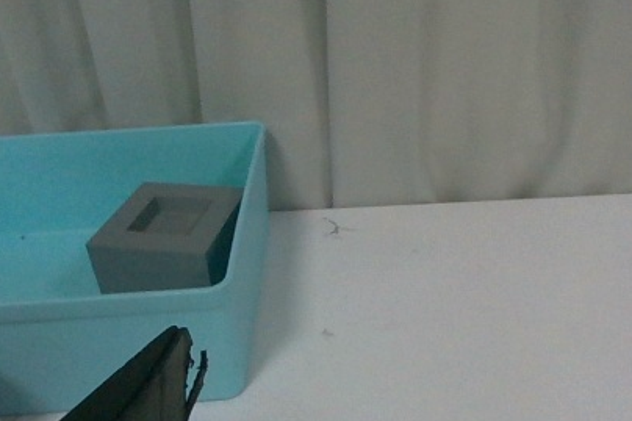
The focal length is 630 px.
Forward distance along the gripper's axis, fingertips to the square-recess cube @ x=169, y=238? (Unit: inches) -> The approach depth from the fingertips to the square-recess cube @ x=169, y=238 is about 11.4 inches.
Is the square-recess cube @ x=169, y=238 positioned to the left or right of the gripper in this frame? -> Horizontally, the square-recess cube @ x=169, y=238 is offset from the gripper to the left.
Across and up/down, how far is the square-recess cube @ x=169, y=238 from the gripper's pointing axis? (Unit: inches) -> The in-plane displacement from the gripper axis to the square-recess cube @ x=169, y=238 amounts to 6.0 inches to the left and 7.1 inches down.
